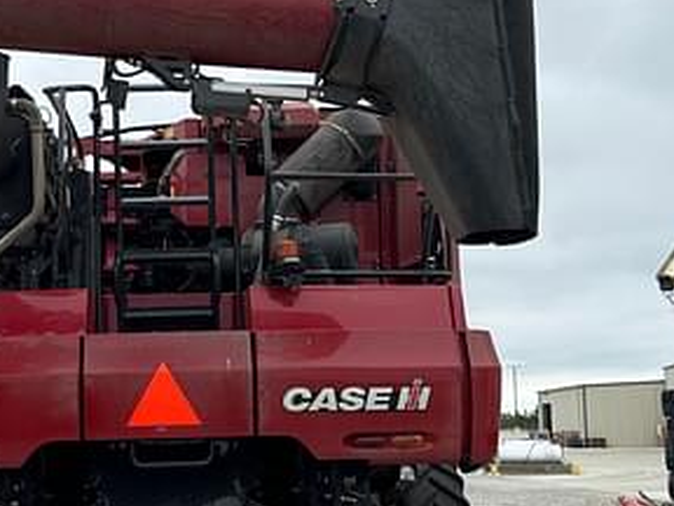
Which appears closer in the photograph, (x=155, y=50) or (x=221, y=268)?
(x=155, y=50)

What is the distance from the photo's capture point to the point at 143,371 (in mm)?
3935

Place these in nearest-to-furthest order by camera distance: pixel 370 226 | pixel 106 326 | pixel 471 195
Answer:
pixel 471 195 → pixel 106 326 → pixel 370 226

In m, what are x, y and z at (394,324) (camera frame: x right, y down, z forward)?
(0.20, 0.26, 4.14)

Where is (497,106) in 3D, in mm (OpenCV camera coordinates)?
(531, -488, 3962)

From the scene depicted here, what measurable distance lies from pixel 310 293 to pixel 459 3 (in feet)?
3.70

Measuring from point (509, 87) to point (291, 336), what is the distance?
1.12 m

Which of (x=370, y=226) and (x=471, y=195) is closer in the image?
(x=471, y=195)

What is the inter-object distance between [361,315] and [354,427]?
412 mm

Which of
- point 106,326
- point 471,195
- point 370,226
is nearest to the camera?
point 471,195

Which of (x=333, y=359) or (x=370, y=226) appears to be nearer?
(x=333, y=359)

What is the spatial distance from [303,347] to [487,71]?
1.13 metres

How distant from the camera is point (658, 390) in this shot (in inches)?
2140

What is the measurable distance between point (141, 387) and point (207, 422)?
260mm

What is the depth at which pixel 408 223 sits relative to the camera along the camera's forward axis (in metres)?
5.40

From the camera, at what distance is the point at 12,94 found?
14.9ft

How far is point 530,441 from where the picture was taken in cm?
3591

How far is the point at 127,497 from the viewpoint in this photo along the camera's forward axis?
423 centimetres

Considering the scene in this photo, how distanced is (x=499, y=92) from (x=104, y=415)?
1.74 m

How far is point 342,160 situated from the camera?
5070 mm

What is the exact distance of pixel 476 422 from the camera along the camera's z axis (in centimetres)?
407

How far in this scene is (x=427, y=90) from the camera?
3.96 m

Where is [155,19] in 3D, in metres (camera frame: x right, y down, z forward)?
(-0.62, -0.80, 3.92)
